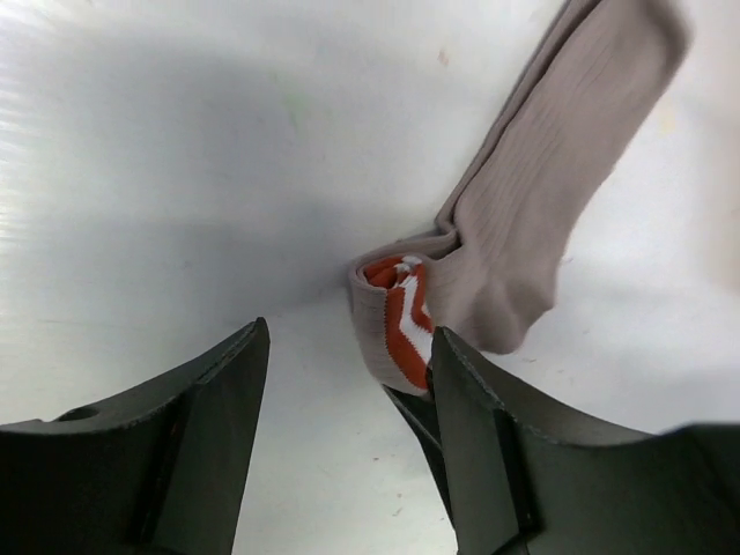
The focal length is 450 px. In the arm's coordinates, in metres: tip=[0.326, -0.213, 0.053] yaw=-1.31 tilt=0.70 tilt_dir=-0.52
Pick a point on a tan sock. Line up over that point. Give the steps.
Tan sock: at (479, 278)
Going straight down, the gripper lands at: (302, 289)
Error right in the picture ≈ 0.091 m
Error up in the picture ≈ -0.012 m, after correcting for the viewing angle (in raw pixels, the point is above the landing spot)
Picture right, in the arm's axes = (cos(yaw), sin(yaw)) = (cos(-1.31), sin(-1.31)) = (0.258, -0.966)
Picture up, in the arm's axes = (-sin(yaw), cos(yaw)) = (0.966, 0.258)
Move = error right × picture right + error up × picture up = 0.091 × (0.258, -0.966) + (-0.012) × (0.966, 0.258) = (0.012, -0.091) m
New position = tip + move = (0.326, -0.213) + (0.012, -0.091) = (0.338, -0.304) m
Length of the move = √(0.012² + (-0.091)²) = 0.092 m
Lined up to begin with (within 0.02 m)? 0.092 ≥ 0.02, so no
